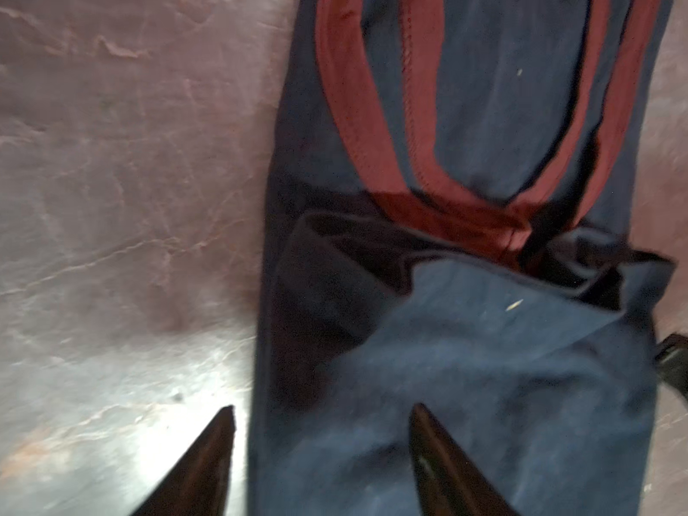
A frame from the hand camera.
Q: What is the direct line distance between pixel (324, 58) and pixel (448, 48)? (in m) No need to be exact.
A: Roughly 0.06 metres in a straight line.
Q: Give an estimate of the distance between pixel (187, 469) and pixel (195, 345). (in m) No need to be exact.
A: 0.06 metres or so.
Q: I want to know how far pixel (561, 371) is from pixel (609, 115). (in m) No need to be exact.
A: The distance is about 0.14 metres.
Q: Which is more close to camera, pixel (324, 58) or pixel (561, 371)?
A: Should be pixel (324, 58).
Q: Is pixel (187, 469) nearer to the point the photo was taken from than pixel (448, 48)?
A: yes
